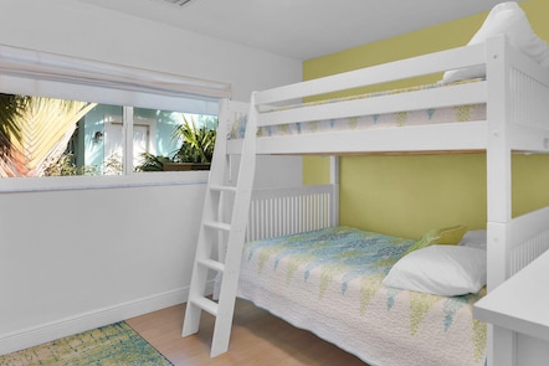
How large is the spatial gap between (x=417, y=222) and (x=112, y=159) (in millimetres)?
2416

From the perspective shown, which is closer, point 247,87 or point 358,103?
point 358,103

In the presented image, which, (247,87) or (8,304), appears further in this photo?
(247,87)

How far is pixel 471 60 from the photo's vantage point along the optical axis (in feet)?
4.68

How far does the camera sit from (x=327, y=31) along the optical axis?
9.70 feet

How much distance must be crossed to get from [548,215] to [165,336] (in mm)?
2346

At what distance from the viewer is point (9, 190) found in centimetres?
229

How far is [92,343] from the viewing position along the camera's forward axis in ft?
7.93

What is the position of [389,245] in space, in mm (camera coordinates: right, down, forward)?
(829, 446, 2690)

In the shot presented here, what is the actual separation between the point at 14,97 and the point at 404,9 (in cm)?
262

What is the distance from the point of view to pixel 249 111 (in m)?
2.43

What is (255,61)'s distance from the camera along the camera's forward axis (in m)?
3.42

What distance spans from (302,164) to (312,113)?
1881 millimetres

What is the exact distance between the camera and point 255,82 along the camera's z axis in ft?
11.2

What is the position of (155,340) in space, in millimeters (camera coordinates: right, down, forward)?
(-768, 1021, 2453)

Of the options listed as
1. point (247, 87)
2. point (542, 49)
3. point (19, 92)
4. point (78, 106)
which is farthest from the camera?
point (247, 87)

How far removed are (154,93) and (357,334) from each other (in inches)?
85.1

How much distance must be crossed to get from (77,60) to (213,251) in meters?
1.76

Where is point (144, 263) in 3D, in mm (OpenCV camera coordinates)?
(-982, 610, 2860)

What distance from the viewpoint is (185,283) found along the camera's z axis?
308 cm

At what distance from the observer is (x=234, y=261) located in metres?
2.33

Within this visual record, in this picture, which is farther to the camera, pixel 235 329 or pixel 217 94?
pixel 217 94

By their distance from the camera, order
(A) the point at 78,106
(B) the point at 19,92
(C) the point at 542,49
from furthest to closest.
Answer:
(A) the point at 78,106 > (B) the point at 19,92 > (C) the point at 542,49
